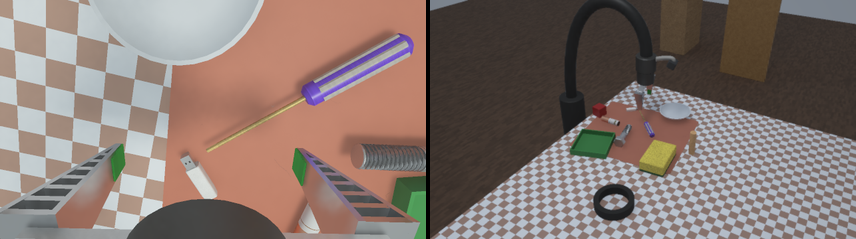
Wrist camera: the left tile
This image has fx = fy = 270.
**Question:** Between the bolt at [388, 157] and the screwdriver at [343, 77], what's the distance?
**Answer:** About 7.2 cm, straight-line.

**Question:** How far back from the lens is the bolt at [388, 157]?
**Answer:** Depth: 19.3 cm.

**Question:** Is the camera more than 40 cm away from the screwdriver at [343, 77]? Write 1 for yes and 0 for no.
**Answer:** 0

